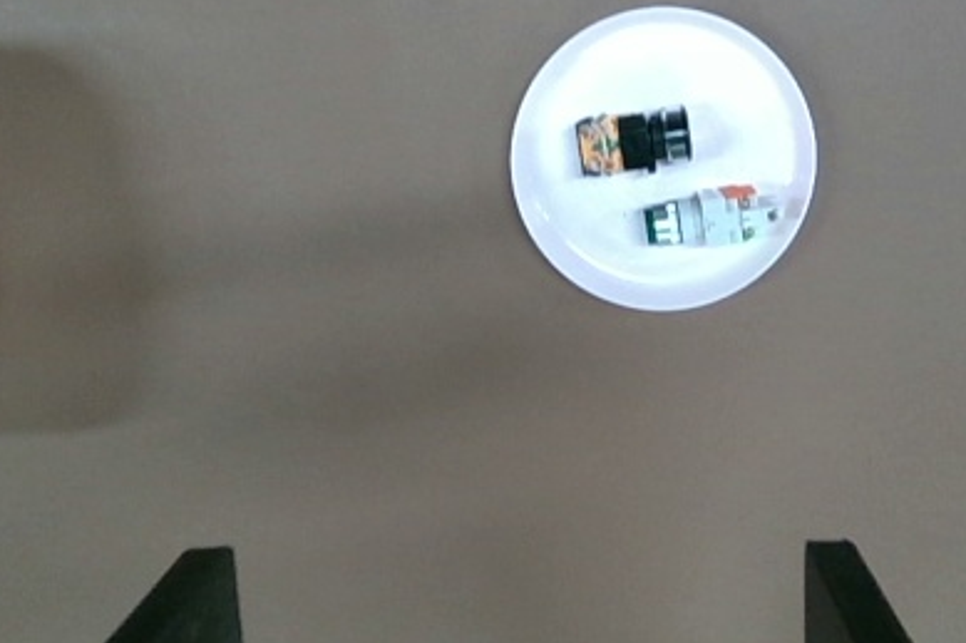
Q1. Would the orange switch be in the half of this photo touching the neighbouring image if the neighbour went on the right?
A1. Yes

Q2. Turning the camera which way, right or left, would succeed in moving the orange switch toward the centre of the frame?
A2. Right

